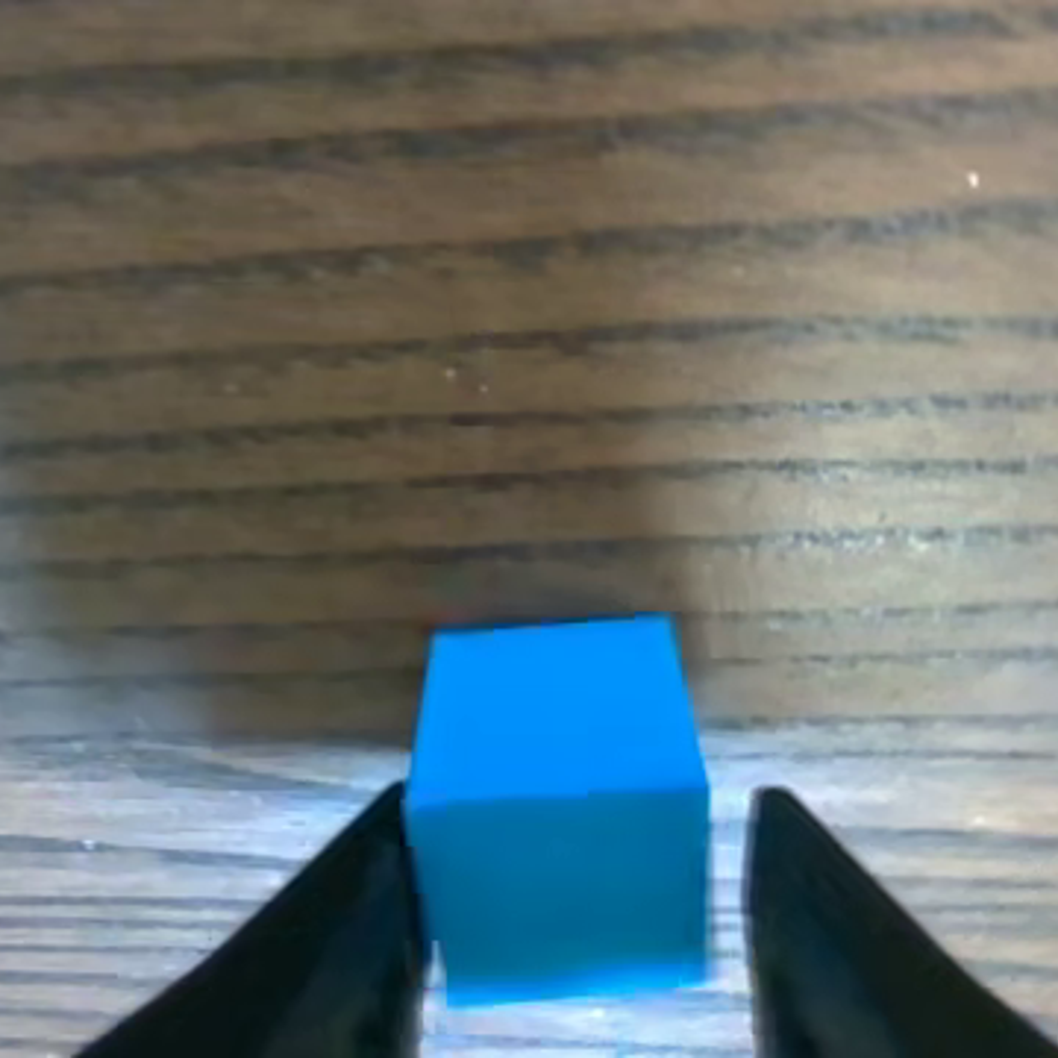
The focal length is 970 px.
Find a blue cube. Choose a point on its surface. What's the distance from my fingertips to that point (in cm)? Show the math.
Where the fingertips would meet: at (586, 835), depth: about 9.9 cm
Blue cube: at (559, 794), depth: about 7.8 cm
Forward = object depth - fingertip depth = 7.8 - 9.9 = -2.1 cm
Right of the fingertips: about -0.2 cm
Down from the fingertips: about -1.0 cm
Straight-line distance = sqrt(forward^2 + right^2 + down^2) = sqrt((-2.1)^2 + (-0.2)^2 + (-1.0)^2) = 2.3 cm
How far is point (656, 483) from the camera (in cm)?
9.7
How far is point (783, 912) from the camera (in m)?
0.07
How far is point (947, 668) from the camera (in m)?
0.11
